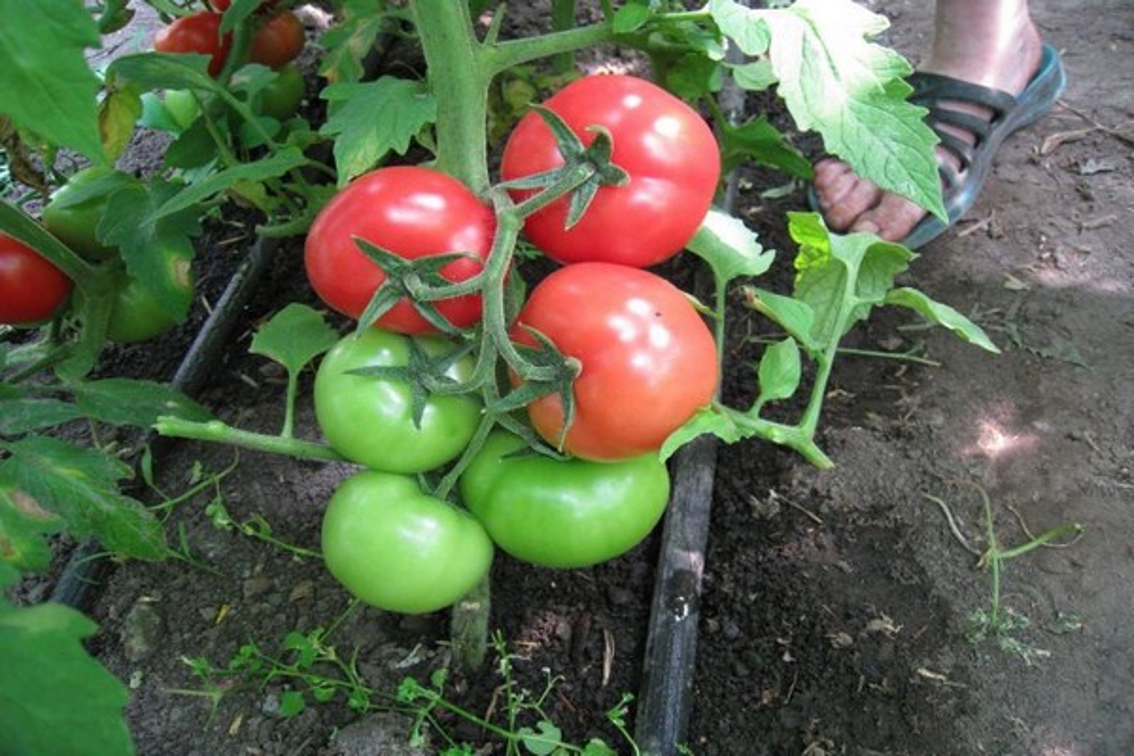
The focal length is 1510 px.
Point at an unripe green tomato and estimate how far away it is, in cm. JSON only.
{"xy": [564, 501], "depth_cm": 57.5}
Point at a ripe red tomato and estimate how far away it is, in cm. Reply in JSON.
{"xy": [639, 152], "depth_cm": 56.6}
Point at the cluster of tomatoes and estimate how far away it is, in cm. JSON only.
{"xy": [558, 310], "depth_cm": 54.6}
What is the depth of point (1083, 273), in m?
0.793
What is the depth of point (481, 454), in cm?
59.2
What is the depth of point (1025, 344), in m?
0.762
